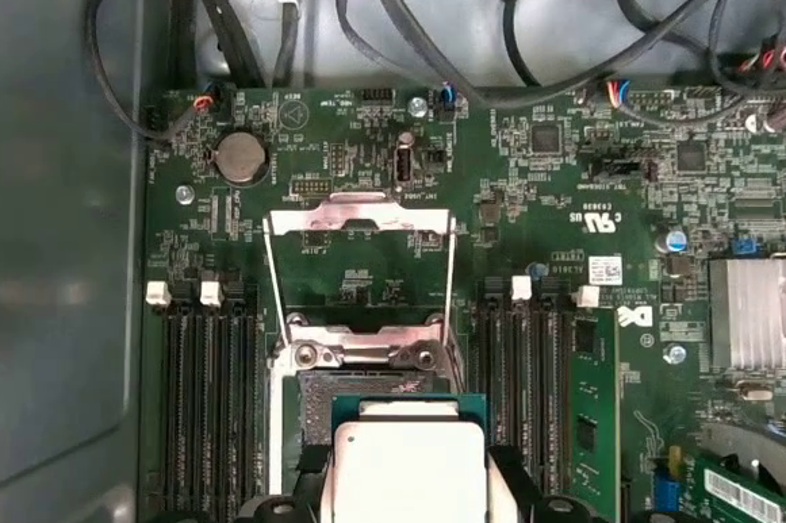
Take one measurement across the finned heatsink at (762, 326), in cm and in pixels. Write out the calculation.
Actual size: about 4.1 cm
Edges: (762, 258), (762, 369)
Apparent size = 369 - 258 = 111 px
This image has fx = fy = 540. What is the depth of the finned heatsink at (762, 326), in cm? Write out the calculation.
Distance = focal length * actual size / apparent size = 540 * 4.1 / 111 = 19.9 cm
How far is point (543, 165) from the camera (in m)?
0.21
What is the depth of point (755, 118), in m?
0.21
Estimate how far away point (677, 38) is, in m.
0.21
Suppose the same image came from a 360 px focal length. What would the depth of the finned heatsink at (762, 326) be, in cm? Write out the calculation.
Distance = focal length * actual size / apparent size = 360 * 4.1 / 111 = 13.3 cm
